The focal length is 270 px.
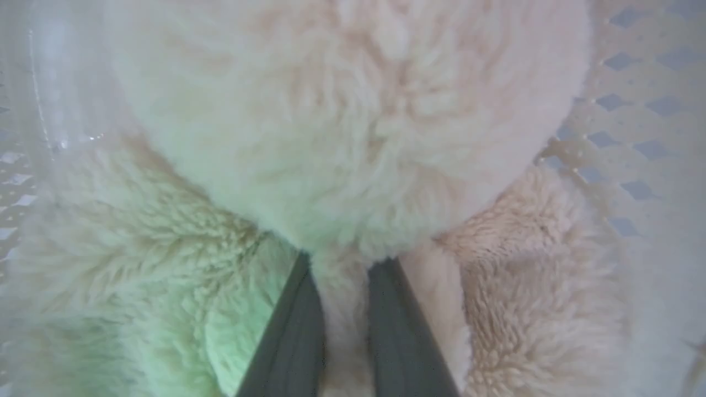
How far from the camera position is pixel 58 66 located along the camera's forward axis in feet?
0.453

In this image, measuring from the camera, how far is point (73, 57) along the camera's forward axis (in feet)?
0.451

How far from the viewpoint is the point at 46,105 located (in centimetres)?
14.3

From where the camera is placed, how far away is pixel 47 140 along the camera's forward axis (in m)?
0.147

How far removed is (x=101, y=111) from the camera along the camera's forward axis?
145 millimetres

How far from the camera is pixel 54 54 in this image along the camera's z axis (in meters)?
0.136

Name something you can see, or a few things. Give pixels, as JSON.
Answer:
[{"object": "plush laundry", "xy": [353, 110]}, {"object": "basket wall", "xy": [623, 110]}]
